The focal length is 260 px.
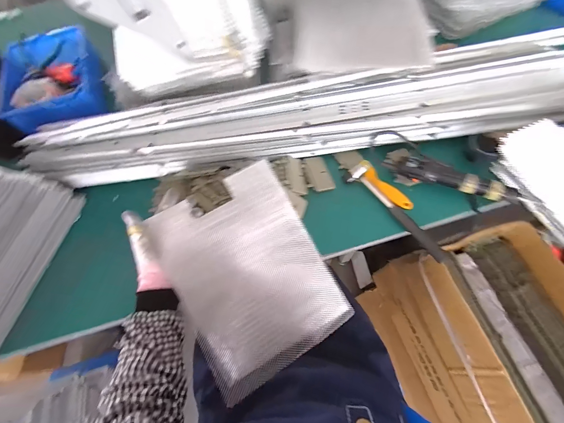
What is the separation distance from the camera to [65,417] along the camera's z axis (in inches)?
21.34

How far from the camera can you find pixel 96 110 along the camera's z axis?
67.7 centimetres

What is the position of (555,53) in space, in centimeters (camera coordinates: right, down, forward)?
(59.4, -34.3, 55.7)

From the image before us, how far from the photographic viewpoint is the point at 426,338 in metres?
0.674

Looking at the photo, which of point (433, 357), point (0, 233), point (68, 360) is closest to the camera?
point (0, 233)

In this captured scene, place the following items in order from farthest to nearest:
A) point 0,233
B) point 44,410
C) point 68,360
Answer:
point 68,360, point 44,410, point 0,233

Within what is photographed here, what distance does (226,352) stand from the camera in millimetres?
434

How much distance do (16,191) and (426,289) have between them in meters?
0.867

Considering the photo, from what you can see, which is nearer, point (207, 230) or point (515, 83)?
point (207, 230)

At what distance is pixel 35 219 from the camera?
0.490 m

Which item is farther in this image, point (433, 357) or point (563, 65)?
point (433, 357)

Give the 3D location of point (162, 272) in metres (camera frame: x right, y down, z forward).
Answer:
(-0.205, 0.106, 0.442)

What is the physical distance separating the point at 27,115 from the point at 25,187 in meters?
0.277

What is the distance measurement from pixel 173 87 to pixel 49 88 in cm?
35.5

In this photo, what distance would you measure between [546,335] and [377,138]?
0.577m

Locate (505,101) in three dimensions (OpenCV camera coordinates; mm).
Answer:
(453, -223, 521)

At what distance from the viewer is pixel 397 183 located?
54.5 cm

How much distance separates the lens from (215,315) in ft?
1.475

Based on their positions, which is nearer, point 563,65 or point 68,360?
point 563,65

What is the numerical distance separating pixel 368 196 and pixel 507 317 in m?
0.481

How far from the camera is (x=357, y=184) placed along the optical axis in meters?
0.538

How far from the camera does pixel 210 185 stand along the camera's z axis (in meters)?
0.510

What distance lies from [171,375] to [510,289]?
0.738m
